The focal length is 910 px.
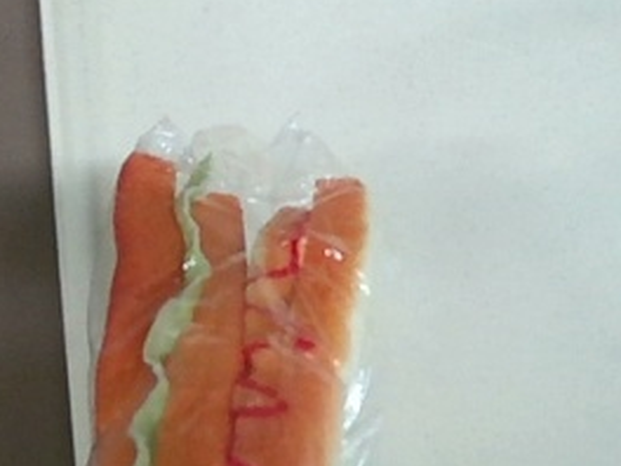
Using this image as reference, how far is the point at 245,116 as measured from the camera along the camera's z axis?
0.28 metres

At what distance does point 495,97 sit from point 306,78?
0.06 metres

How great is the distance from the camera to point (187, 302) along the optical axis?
0.482ft

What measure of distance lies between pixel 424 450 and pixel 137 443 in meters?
0.20

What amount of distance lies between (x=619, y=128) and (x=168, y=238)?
195 mm

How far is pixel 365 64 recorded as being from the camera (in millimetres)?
286

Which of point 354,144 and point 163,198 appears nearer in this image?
point 163,198

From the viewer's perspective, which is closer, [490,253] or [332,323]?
[332,323]

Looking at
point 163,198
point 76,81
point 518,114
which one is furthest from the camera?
point 518,114

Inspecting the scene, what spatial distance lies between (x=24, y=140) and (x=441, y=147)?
131mm

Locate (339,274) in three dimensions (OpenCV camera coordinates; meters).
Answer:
(0.005, 0.007, 0.151)

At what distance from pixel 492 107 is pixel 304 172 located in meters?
0.07

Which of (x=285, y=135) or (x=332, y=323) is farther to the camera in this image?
(x=285, y=135)

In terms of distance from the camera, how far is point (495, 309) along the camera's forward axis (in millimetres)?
307

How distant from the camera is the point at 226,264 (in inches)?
6.00

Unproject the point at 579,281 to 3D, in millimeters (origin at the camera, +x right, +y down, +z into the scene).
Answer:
(91, 16, 310)

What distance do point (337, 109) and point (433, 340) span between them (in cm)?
8.3

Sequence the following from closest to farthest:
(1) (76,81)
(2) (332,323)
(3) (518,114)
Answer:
(2) (332,323) < (1) (76,81) < (3) (518,114)

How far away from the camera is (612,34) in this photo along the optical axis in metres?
0.29

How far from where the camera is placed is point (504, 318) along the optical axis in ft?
1.01

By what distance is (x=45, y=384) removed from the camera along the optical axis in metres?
0.29

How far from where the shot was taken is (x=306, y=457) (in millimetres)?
129

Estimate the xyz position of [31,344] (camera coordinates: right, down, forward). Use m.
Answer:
(-0.090, 0.036, 0.291)
